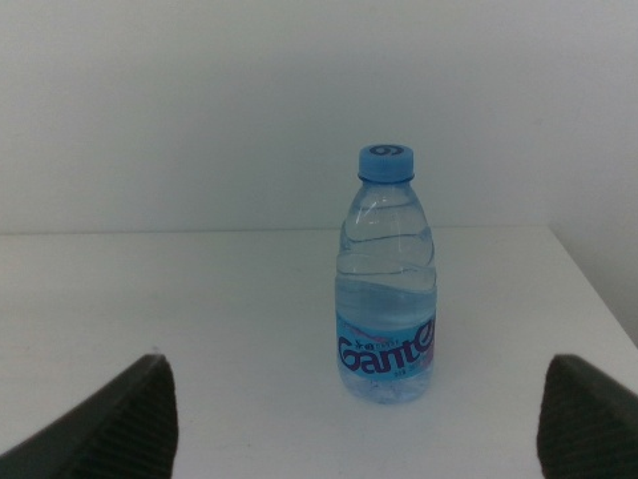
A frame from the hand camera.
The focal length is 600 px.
Relative to my fingertips, how far to the side is the blue cap?
[A] 26 millimetres to the left [B] 26 millimetres to the right
=> B
how far in front of the tool tip is the blue cap, along the approach
[A] 697 millimetres [B] 402 millimetres [C] 232 millimetres [D] 1208 millimetres
=> C
How much left-right adjustment before the fingers are lined up with the bottle?
[A] 28 millimetres to the left [B] 28 millimetres to the right
=> B
